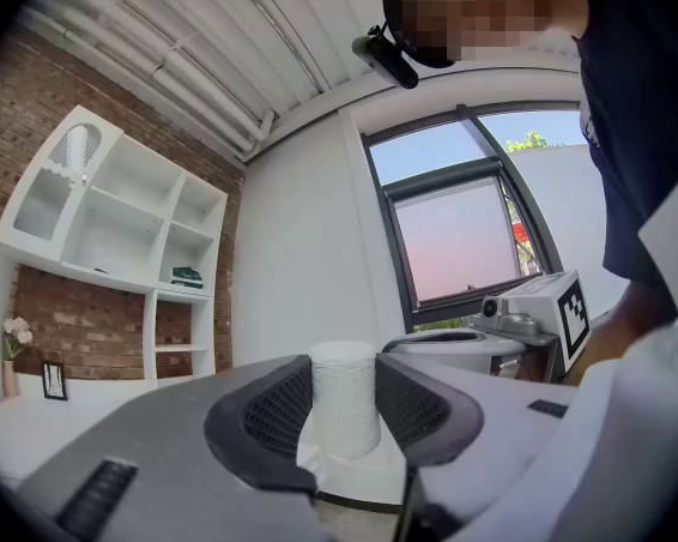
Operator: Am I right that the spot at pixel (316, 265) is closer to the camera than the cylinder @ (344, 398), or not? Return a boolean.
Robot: false
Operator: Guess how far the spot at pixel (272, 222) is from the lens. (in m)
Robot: Estimated at 1.299 m.
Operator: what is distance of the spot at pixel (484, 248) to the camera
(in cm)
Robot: Somewhere near 99.6 cm.
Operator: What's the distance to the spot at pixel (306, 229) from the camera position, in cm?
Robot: I'd say 113.3 cm.
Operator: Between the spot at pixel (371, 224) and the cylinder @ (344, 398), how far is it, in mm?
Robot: Estimated: 916 mm.
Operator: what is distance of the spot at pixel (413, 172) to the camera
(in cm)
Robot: I'd estimate 130.0 cm.
